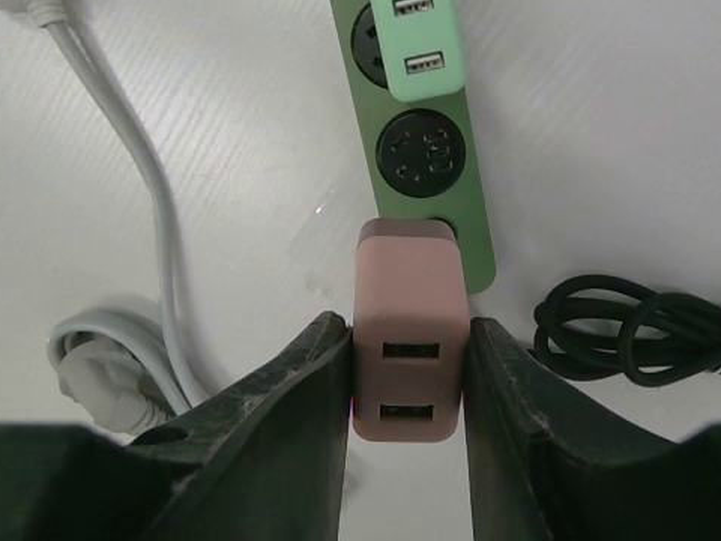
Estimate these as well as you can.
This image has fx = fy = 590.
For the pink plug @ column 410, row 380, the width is 0.024 metres.
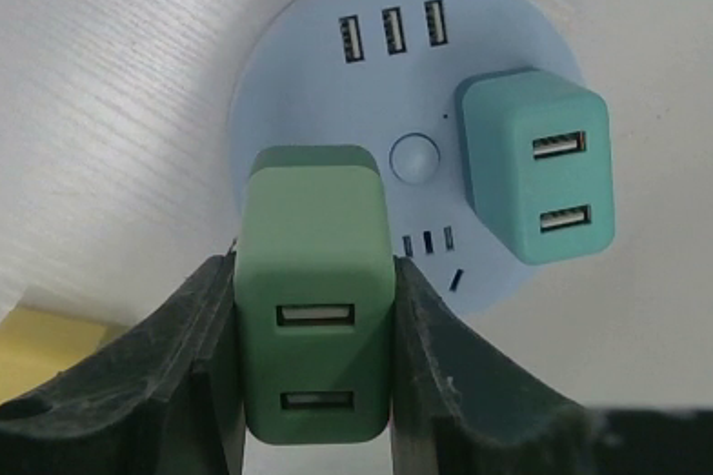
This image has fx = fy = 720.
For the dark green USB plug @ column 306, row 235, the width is 0.025 metres.
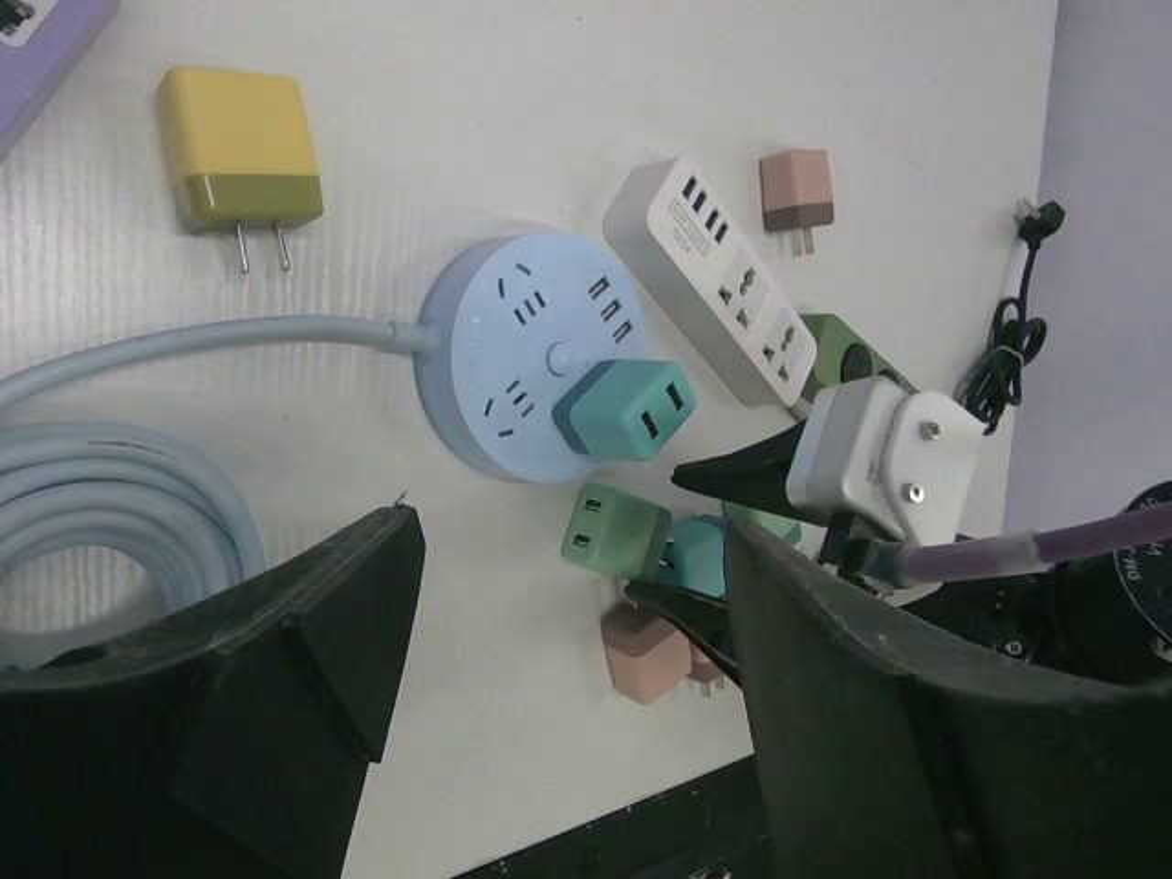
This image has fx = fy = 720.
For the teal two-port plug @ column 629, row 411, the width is 0.053 metres.
